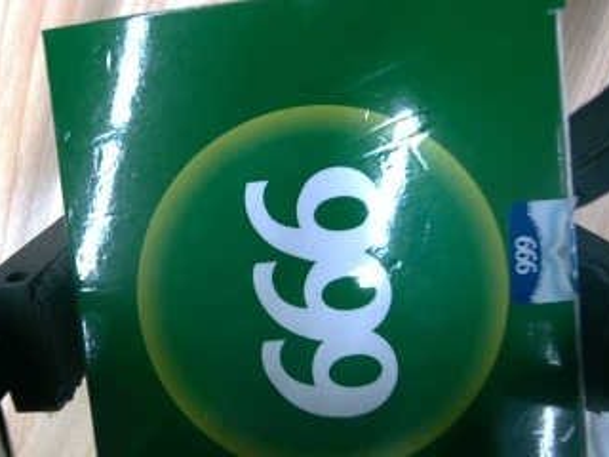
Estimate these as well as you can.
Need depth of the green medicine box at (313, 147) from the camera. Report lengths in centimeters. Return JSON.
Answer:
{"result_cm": 5.6}
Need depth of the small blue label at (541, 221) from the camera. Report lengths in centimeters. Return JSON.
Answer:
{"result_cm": 5.6}
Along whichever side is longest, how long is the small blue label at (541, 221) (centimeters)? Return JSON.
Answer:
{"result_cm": 1.4}
